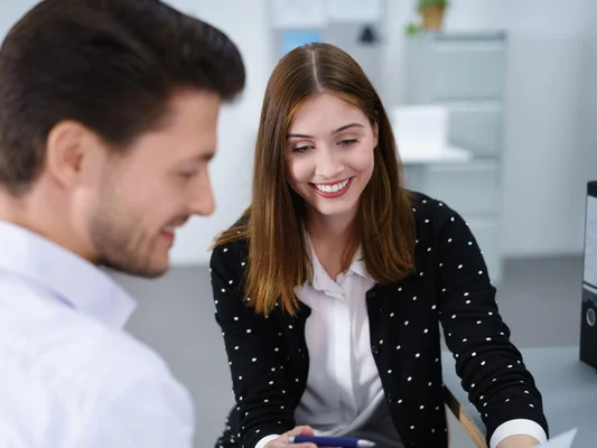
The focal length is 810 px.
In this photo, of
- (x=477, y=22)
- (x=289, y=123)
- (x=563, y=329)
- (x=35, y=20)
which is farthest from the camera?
(x=477, y=22)

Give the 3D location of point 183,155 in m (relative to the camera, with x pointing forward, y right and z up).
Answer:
(0.79, -0.11, 0.07)

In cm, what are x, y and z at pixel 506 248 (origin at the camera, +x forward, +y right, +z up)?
(531, 137, -16)

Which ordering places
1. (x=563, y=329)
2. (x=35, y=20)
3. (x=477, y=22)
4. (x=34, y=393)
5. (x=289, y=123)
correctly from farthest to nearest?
1. (x=477, y=22)
2. (x=563, y=329)
3. (x=289, y=123)
4. (x=35, y=20)
5. (x=34, y=393)

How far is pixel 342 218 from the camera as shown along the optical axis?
1579 mm

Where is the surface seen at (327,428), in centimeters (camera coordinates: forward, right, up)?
(155, 6, -39)

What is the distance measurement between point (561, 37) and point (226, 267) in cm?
420

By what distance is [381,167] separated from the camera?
1554mm

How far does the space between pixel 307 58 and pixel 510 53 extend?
3965 mm

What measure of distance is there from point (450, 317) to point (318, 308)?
0.25 m

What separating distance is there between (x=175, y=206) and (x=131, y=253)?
0.06 meters

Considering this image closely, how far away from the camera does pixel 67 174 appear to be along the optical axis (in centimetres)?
74

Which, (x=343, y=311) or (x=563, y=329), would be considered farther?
(x=563, y=329)

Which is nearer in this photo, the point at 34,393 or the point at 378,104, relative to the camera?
the point at 34,393

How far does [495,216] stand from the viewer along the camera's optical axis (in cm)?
471

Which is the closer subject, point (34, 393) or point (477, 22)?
point (34, 393)

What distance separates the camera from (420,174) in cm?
457

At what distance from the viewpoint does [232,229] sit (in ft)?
5.18

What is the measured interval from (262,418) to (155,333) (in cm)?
252

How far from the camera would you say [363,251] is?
5.07ft

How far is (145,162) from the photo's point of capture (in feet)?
2.52

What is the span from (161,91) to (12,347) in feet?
0.89

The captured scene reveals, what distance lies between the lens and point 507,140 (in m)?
5.20
